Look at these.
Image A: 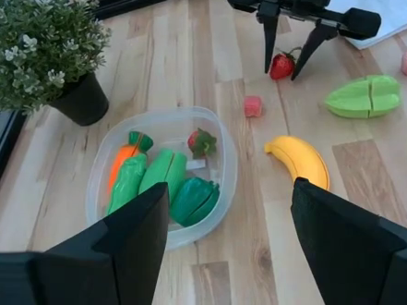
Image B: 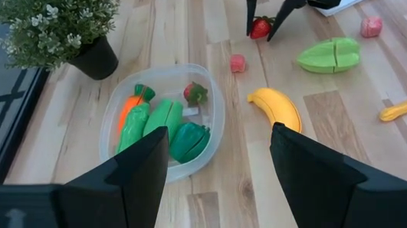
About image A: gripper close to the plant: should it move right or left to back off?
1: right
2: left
1
